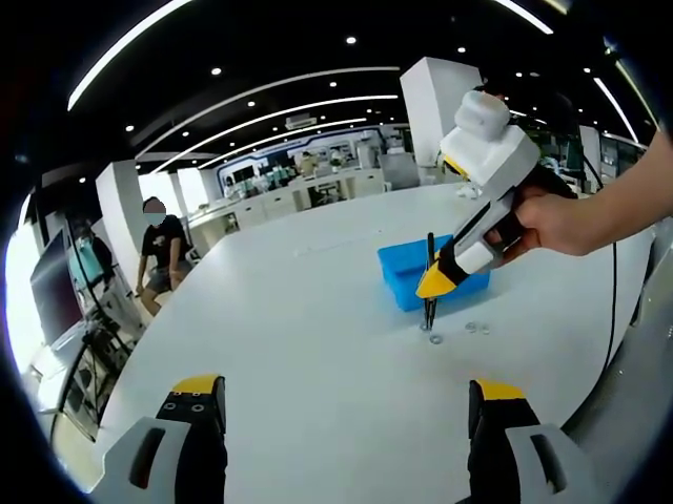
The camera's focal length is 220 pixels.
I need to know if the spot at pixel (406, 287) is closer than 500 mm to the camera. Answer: yes
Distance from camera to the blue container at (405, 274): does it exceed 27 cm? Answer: yes
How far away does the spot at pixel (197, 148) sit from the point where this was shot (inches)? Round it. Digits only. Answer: 144
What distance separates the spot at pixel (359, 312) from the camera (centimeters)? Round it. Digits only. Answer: 34
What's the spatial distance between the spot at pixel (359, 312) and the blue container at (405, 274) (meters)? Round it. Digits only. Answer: 0.12
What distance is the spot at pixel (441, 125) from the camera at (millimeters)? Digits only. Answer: 2347
